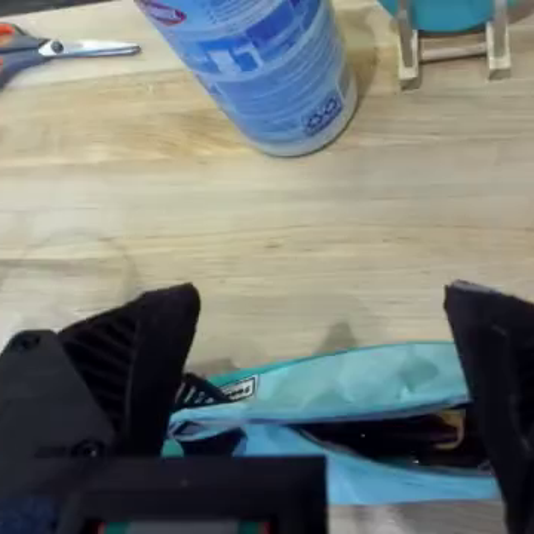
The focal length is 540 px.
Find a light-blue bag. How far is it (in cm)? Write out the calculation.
Pixel: (389, 380)
Endpoints: (328, 354), (335, 502)
Apparent size = √((335 − 328)² + (502 − 354)²) = 148 px
Real size ≈ 9.1 cm
Depth = focal length × real size ÷ apparent size = 540 × 9.1 ÷ 148 = 33.2 cm
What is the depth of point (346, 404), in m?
0.321
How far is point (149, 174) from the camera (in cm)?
47.8
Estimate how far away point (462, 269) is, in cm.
38.7
